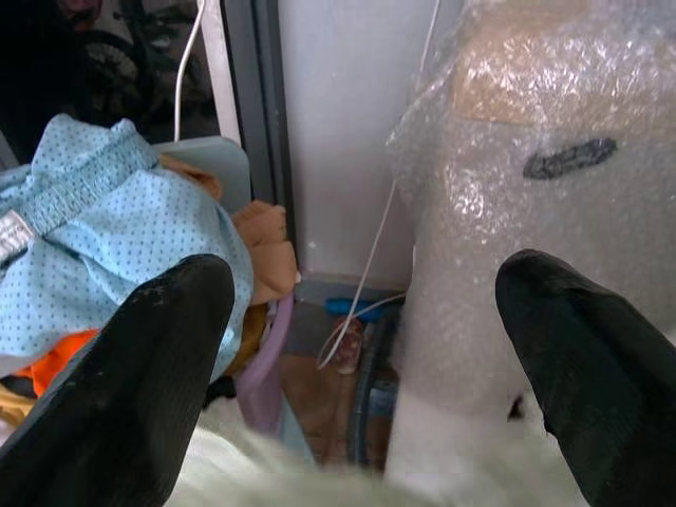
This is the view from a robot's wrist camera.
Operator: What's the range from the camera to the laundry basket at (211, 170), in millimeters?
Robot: 553mm
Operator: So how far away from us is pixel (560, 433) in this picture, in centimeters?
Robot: 7.8cm
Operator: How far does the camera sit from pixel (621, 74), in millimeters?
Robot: 248mm
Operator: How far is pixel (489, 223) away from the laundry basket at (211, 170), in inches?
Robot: 14.8in
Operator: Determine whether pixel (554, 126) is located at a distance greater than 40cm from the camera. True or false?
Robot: False
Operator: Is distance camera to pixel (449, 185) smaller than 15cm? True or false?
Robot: False
